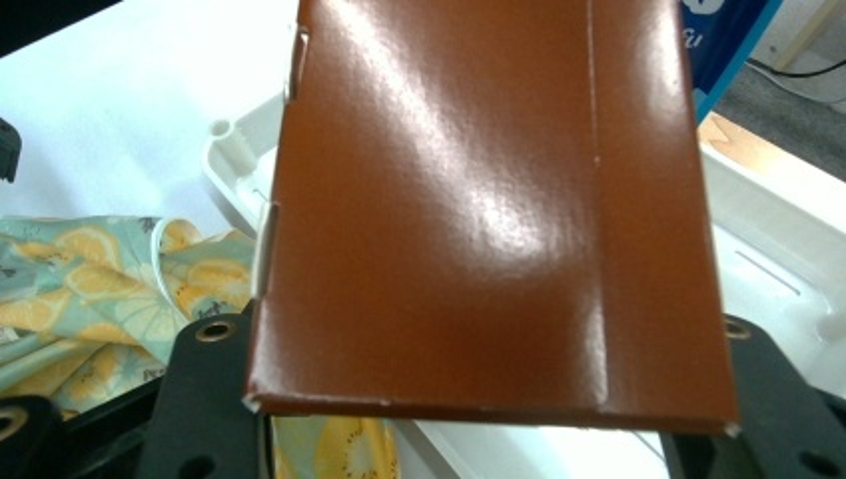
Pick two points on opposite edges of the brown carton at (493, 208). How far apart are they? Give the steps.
Actual size ≈ 6.3 cm
Edges: (272, 198), (707, 218)
Size in the image = √((707 − 272)² + (218 − 198)²) = 435 px
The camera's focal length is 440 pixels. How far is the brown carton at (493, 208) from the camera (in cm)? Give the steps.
Depth = focal length × actual size ÷ size in the image = 440 × 6.3 ÷ 435 = 6.4 cm
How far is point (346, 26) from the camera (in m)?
0.070
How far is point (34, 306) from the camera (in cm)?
20.3
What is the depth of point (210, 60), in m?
0.355
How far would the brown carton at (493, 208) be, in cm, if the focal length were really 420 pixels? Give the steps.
Depth = focal length × actual size ÷ size in the image = 420 × 6.3 ÷ 435 = 6.1 cm
